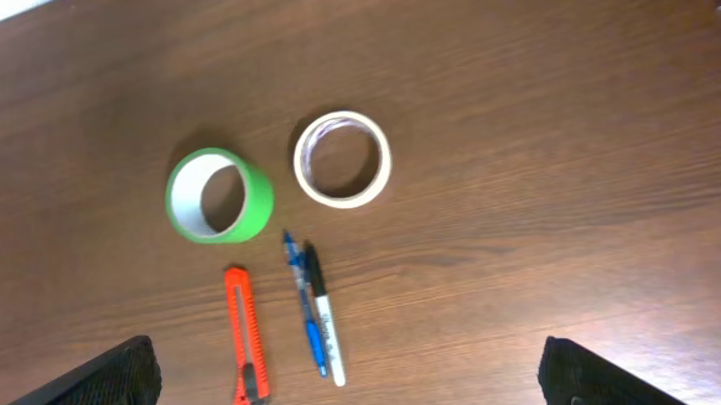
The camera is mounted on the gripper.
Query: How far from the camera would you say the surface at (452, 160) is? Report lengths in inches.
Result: 15.4
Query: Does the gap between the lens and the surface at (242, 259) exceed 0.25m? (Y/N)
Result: Y
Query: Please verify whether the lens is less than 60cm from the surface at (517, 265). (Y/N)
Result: Y
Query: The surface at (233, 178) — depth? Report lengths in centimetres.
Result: 42.7
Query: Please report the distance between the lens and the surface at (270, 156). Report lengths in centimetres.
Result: 42.3
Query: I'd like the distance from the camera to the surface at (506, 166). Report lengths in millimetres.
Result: 382
